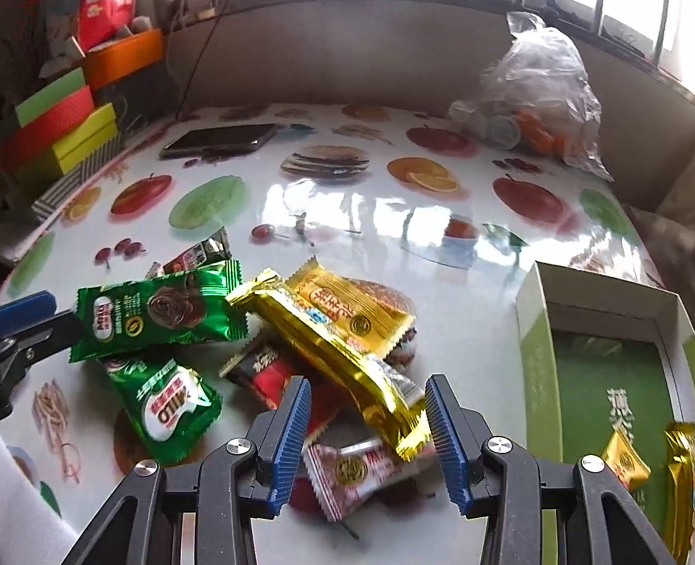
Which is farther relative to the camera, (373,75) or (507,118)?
(373,75)

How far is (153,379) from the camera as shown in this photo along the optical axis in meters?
0.148

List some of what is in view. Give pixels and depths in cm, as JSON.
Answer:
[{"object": "gold packet", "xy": [340, 345], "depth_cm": 14.6}, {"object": "pink-white candy", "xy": [356, 474], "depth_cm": 11.7}]

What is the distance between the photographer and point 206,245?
0.220 meters

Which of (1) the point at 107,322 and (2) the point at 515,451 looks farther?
(1) the point at 107,322

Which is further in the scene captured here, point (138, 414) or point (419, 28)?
point (419, 28)

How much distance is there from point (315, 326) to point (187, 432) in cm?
8.7

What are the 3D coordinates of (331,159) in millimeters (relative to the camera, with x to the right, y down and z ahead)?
(-18, -136, 338)

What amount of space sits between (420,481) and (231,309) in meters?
0.137

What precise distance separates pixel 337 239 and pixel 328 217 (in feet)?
0.101

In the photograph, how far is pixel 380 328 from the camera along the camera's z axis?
174 mm

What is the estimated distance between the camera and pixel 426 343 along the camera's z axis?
18.2 cm

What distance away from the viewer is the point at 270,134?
1.270 ft

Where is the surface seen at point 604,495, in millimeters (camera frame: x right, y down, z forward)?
(59, 49, 44)

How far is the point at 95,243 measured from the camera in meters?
0.262

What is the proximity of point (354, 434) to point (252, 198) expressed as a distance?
22.9 cm

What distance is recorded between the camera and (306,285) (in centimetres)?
18.8

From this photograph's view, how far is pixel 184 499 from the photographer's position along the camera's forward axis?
2.38 inches
